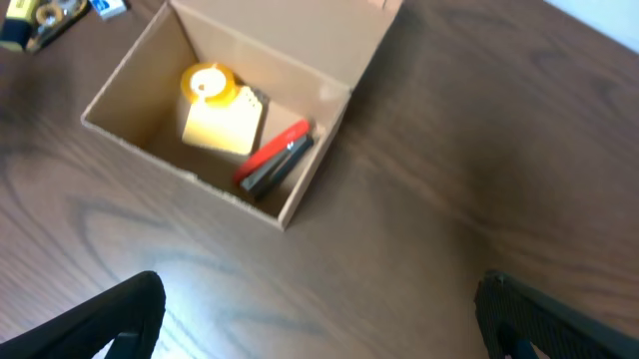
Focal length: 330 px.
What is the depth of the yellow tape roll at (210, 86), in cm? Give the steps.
Real size ≈ 5.8 cm
Opposite edges: (181, 84), (235, 84)
Size in pixels = 235 − 181 = 54 px
Depth = focal length × real size ÷ size in pixels = 330 × 5.8 ÷ 54 = 35.4 cm
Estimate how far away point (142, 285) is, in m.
0.085
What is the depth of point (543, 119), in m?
0.410
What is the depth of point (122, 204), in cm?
35.0
